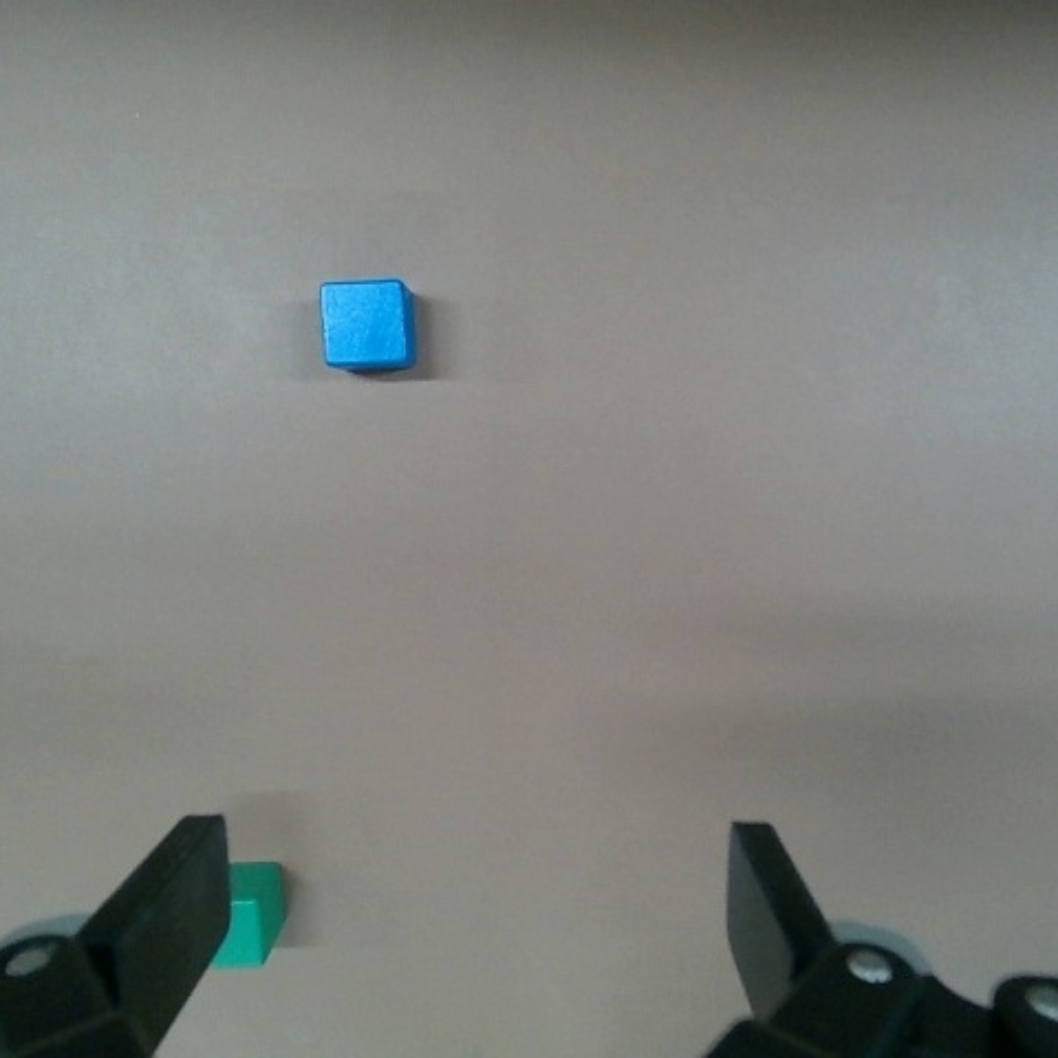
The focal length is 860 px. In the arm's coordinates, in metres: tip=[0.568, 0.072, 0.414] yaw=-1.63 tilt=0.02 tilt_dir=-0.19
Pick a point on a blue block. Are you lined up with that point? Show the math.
Blue block: pixel (369, 318)
Where the gripper would land: (520, 560)
Error right in the picture ≈ -0.087 m
Error up in the picture ≈ 0.154 m
Picture right, in the arm's axes = (cos(yaw), sin(yaw)) = (cos(-1.63), sin(-1.63)) = (-0.059, -0.998)
Picture up, in the arm's axes = (-sin(yaw), cos(yaw)) = (0.998, -0.059)
Move = error right × picture right + error up × picture up = -0.087 × (-0.059, -0.998) + 0.154 × (0.998, -0.059) = (0.159, 0.078) m
Goal = tip + move = (0.568, 0.072) + (0.159, 0.078) = (0.727, 0.150) m
Distance to move = √(0.159² + 0.078²) = 0.177 m
Lined up (within 0.02 m)? 0.177 ≥ 0.02, so no
